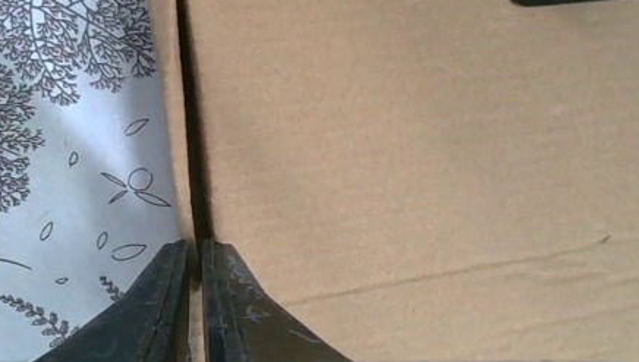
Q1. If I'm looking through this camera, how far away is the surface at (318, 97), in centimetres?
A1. 15.9

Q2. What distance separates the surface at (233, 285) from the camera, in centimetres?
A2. 10.8

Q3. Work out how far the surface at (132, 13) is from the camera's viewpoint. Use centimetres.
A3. 16.7

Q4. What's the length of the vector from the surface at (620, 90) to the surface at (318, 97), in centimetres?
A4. 8.6

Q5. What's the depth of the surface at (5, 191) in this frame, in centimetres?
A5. 15.9

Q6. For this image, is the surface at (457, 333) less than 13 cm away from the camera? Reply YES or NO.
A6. NO

